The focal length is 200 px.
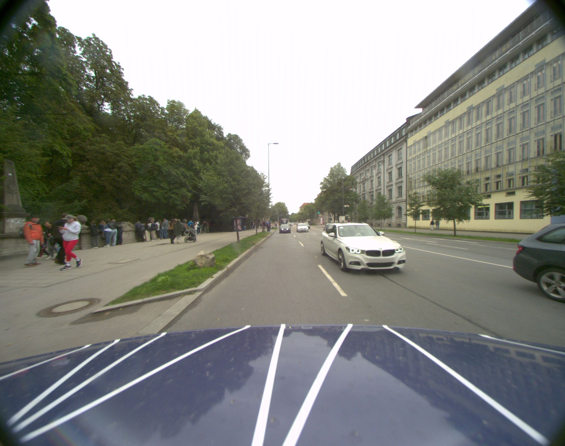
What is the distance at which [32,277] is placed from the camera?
5.94 metres

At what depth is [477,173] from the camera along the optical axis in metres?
26.1

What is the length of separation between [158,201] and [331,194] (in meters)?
50.0

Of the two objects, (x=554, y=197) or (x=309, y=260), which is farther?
(x=554, y=197)

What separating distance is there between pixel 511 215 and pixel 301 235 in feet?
77.8

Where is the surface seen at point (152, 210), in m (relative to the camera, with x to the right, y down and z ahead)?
(-15.76, -1.72, 23.94)

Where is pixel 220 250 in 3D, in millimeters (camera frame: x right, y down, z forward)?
(-3671, 1452, 11509)

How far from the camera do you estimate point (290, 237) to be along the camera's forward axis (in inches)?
835

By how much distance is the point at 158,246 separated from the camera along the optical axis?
45.1ft

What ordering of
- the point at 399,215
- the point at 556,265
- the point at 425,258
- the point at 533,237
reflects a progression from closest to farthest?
the point at 556,265 < the point at 533,237 < the point at 425,258 < the point at 399,215

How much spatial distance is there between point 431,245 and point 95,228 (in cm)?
2001

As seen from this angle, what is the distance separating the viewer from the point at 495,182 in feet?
78.6

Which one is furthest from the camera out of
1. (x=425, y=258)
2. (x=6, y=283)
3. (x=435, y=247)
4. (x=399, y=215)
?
(x=399, y=215)

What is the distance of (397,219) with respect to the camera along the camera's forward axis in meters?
45.1

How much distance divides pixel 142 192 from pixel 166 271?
18.3 m

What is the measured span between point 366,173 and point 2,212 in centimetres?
6685

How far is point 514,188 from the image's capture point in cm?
2164

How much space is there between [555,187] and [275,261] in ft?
54.5

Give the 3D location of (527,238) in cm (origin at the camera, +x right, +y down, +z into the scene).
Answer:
(616, 34, 501)

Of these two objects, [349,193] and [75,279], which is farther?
[349,193]

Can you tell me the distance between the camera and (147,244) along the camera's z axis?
14.9 metres

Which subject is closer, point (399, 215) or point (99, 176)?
point (99, 176)

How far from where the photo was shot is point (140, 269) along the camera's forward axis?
22.5 ft
